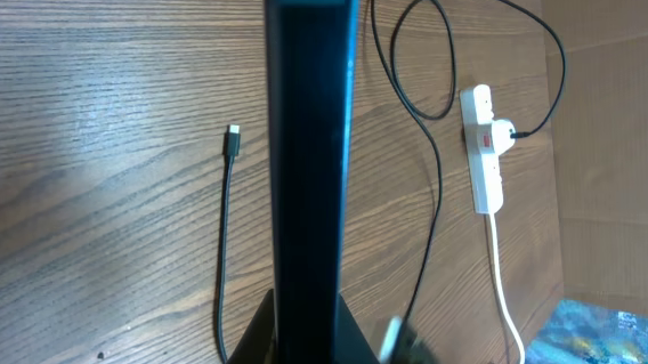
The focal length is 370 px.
Subtracting the depth of the point at (161, 156) from that of the point at (364, 22) gives 0.155 meters.
Subtracting the depth of the point at (17, 194) from that of the point at (572, 138) gives 0.630 meters.
Subtracting the depth of the point at (104, 315) from that of the point at (225, 55) gives 0.061 meters.
From where the picture was taken, the point at (34, 250) is about 0.229 meters away.
